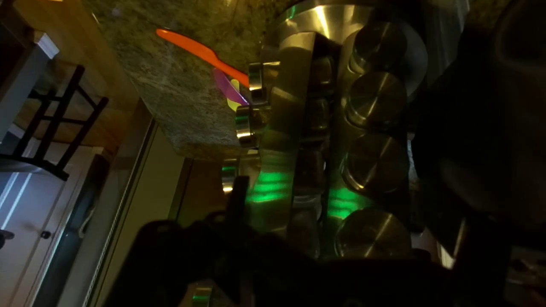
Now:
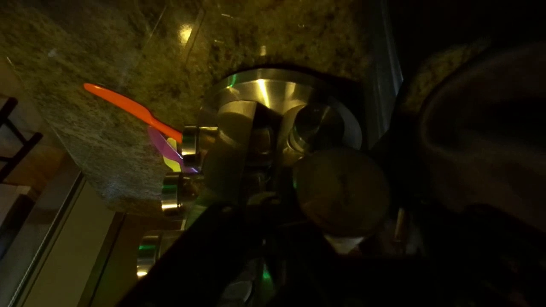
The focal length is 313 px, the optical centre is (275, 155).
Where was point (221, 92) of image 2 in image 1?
[280, 26]
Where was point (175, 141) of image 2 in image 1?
[238, 82]
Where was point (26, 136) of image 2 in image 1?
[95, 101]
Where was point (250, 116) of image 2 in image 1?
[309, 48]
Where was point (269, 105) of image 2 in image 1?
[328, 33]
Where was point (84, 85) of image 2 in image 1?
[156, 31]
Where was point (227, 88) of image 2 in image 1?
[285, 21]
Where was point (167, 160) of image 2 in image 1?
[231, 102]
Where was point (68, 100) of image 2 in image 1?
[143, 48]
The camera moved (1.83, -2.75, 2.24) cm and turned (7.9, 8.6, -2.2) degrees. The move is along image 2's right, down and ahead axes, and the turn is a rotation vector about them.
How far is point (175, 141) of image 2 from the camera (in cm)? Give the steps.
Match in image 1: (238, 82)
Lens distortion: small
Corrected for the turn = (238, 82) rotated by (-7.9, -8.6, 2.2) degrees = (193, 123)
Disparity in x = 193 - 175 = 18 px
Pixels from centre = 193 - 275 = -82 px
Depth = (focal length × move right - pixels from centre × move ahead) / disparity = (313 × 1.83 - (-82) × 2.24) / 18 = (572.79 - (-183.68)) / 18 = 756.47 / 18 = 42.0 cm
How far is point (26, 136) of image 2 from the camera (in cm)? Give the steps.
Match in image 1: (95, 101)
Lens distortion: small
Corrected for the turn = (95, 101) rotated by (-7.9, -8.6, 2.2) degrees = (32, 133)
Disparity in x = 32 - 26 = 6 px, too small to triangulate
Depth ≈ 216.9 cm
